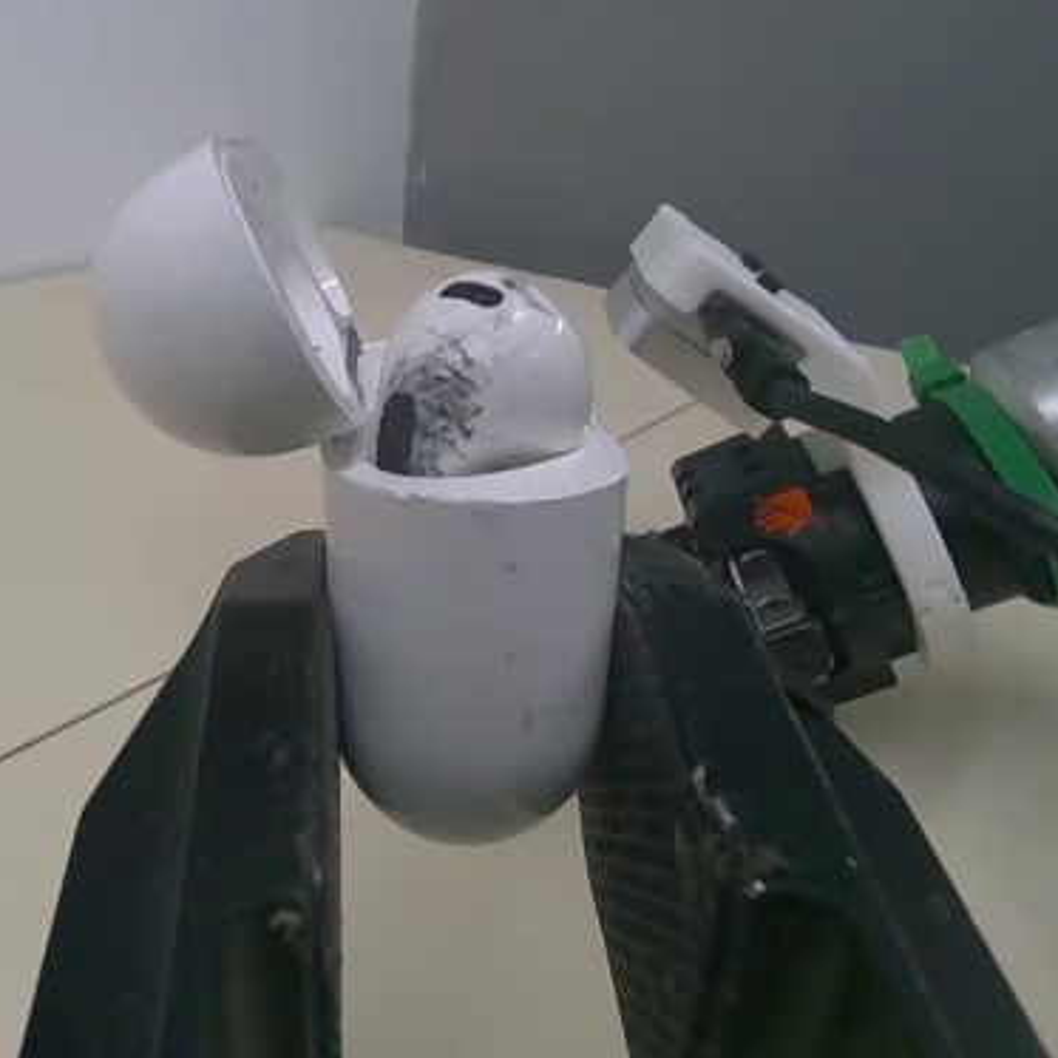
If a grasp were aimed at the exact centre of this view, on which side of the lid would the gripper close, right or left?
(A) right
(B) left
A

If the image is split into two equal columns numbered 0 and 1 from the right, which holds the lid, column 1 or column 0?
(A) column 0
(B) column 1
B

